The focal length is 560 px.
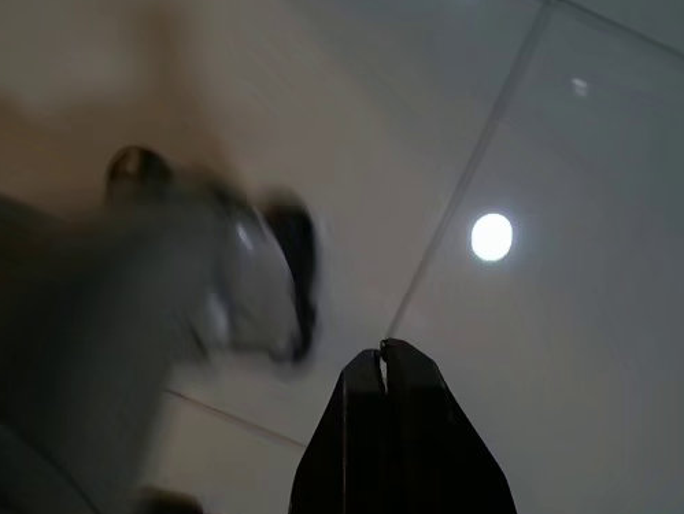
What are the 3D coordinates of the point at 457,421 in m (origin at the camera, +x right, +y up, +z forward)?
(0.016, -0.023, 0.077)

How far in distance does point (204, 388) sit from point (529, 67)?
0.502 m

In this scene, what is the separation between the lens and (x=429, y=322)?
626 mm

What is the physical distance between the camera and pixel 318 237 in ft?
2.012

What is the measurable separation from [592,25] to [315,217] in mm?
347

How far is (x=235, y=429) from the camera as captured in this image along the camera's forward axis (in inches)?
25.73

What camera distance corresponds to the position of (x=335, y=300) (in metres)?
0.624

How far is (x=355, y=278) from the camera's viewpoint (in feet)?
2.039

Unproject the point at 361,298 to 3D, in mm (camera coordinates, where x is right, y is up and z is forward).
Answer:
(21, -46, 624)

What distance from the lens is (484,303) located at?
0.621 metres

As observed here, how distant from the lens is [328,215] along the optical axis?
24.04 inches

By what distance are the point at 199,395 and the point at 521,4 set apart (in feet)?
1.819

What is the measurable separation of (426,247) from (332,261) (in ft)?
0.346

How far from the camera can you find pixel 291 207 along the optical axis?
60.3cm

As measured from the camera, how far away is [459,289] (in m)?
0.620

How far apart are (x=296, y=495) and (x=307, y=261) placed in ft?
1.772

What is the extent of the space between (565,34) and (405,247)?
273 mm

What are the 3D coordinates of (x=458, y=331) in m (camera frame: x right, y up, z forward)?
(0.130, -0.083, 0.624)
